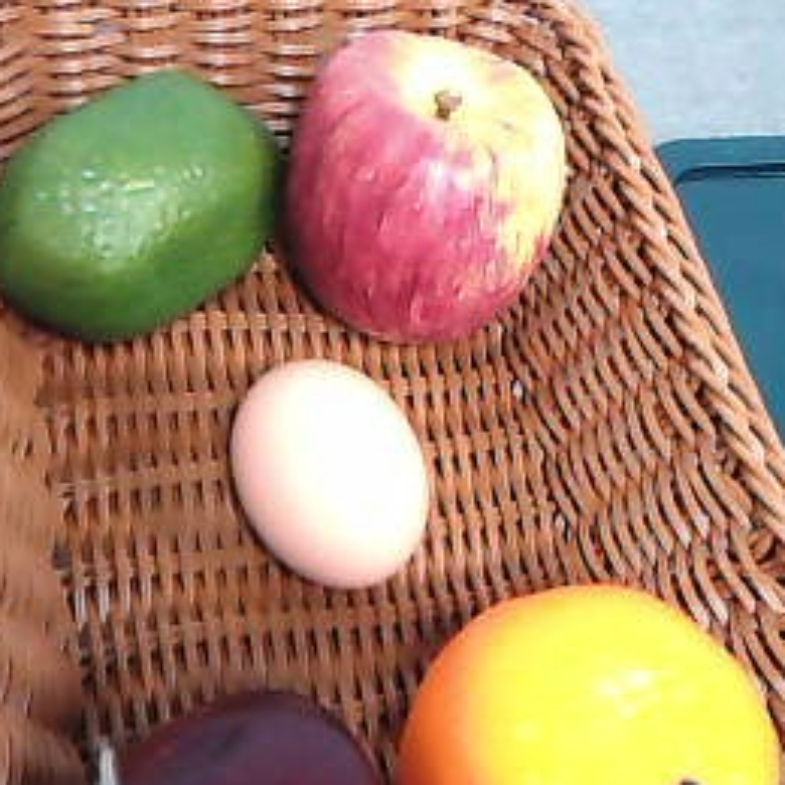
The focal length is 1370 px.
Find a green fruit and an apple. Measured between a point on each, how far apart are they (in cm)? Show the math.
Green fruit: pixel (134, 206), depth ≈ 31.8 cm
Apple: pixel (427, 146), depth ≈ 32.3 cm
Difference across the image ≈ 7.0 cm
Depth difference = 32.3 − 31.8 = 0.5 cm
Total distance = √(difference across the image² + depth difference²) = √(7.0² + 0.5²) = 7.0 cm
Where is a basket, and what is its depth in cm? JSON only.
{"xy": [86, 590], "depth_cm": 32.2}
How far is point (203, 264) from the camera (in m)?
0.34
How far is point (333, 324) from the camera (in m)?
0.38
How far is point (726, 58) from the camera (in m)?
0.49
